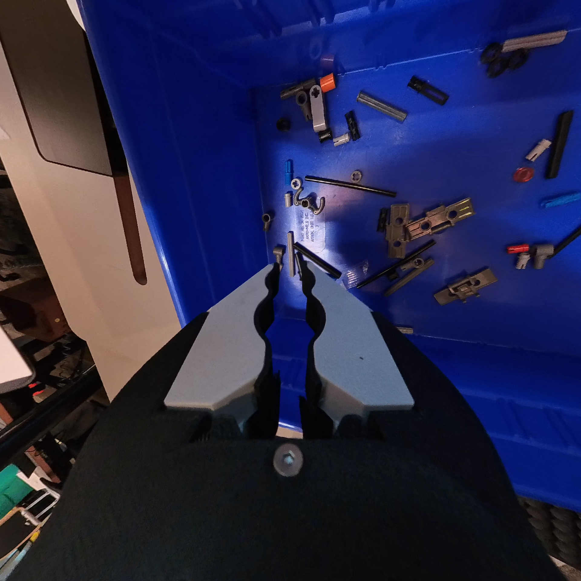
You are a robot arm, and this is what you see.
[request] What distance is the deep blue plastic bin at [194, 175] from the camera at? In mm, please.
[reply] 133 millimeters.
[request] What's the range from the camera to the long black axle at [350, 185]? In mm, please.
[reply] 169 millimeters.
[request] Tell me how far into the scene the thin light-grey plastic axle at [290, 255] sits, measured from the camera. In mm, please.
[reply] 207 millimeters.
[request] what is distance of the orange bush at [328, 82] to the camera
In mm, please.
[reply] 145 millimeters.
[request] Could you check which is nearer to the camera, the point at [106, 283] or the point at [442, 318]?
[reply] The point at [442, 318].
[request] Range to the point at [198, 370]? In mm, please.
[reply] 72 millimeters.
